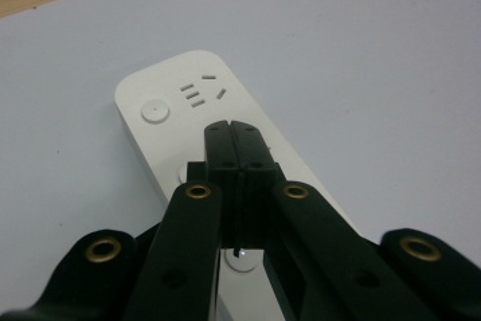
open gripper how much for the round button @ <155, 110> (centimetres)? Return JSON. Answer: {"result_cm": 1.4}
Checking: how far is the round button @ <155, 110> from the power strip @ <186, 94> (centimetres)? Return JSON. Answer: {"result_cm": 2.0}
